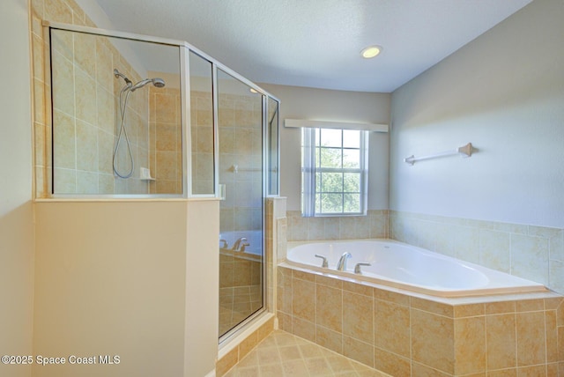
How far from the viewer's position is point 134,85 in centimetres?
189

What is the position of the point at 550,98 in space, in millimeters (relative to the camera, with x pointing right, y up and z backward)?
(1667, 561, -1390)

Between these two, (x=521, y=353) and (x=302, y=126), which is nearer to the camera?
(x=521, y=353)

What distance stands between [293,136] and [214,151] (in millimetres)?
1339

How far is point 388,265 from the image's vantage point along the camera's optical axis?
2.48 m

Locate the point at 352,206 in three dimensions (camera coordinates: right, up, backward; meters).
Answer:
(0.87, -0.23, -2.79)

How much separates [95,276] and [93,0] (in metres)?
1.73

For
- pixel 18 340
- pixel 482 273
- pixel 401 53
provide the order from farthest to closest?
1. pixel 401 53
2. pixel 482 273
3. pixel 18 340

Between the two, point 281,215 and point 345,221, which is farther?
point 345,221

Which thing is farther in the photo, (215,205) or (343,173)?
(343,173)

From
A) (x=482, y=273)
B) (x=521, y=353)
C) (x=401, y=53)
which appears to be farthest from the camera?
(x=401, y=53)

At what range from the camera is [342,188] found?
9.11ft

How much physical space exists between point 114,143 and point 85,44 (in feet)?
2.10

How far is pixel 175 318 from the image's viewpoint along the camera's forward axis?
3.99 feet

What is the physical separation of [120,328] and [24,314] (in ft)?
1.36

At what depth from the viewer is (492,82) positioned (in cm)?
172

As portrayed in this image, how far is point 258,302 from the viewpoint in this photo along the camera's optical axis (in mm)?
1907

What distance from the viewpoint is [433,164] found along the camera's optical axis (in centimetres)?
225

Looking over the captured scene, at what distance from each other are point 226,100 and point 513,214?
2260mm

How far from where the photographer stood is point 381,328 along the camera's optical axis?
1.46m

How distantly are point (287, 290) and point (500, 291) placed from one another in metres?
1.39

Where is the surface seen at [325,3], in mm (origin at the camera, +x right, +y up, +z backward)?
(284, 1209, -1458)

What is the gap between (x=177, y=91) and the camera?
1.42 meters
